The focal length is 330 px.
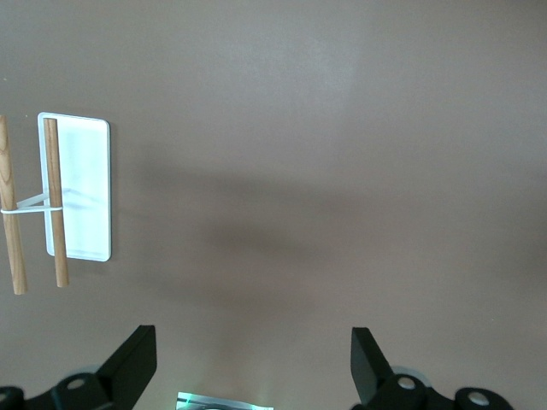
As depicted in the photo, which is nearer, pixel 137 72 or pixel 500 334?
pixel 137 72

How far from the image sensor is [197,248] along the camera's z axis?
22.45 inches

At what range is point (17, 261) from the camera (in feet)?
1.432

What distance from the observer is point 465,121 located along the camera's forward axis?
51.1cm

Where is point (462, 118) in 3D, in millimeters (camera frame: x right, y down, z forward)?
(289, -140, 510)

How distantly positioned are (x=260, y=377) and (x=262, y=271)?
0.233 metres

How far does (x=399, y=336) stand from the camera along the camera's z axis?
62.1cm

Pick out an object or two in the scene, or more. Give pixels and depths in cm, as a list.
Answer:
- rack [81, 187]: 53.7 cm

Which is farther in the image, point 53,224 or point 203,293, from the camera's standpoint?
point 203,293

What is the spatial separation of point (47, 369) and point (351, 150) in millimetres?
708

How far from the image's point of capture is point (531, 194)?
544mm

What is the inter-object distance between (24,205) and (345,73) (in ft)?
1.599

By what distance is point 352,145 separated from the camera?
52.1cm

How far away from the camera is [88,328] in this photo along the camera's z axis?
0.616 m

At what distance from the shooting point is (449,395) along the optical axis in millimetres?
660

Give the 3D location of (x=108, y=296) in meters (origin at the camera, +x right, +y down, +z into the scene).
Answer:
(-0.303, 0.160, 0.597)

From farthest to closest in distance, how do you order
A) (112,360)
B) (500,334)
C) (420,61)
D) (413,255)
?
(500,334), (413,255), (420,61), (112,360)

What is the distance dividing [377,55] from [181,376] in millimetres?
669
